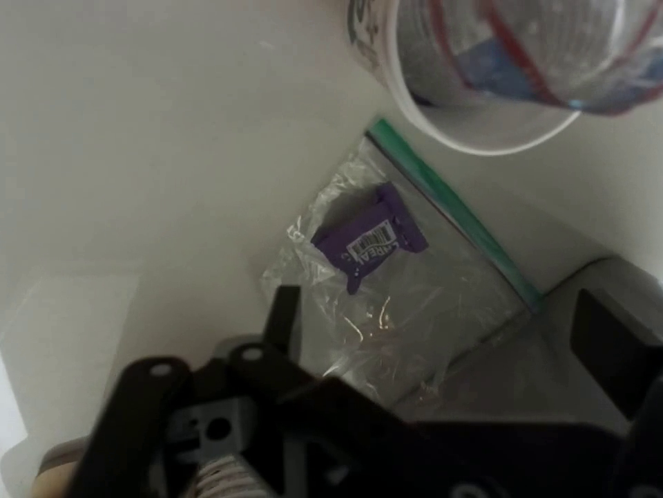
How far back from the lens is the surface at [253, 33], in inches?
Answer:
approx. 10.5 inches
Of the purple wrapper at [369, 235] and the surface at [592, 364], which one is farther from the camera?
Answer:
the purple wrapper at [369, 235]
The surface at [44, 205] is how far from the camera, in inches?
Answer:
approx. 11.1 inches
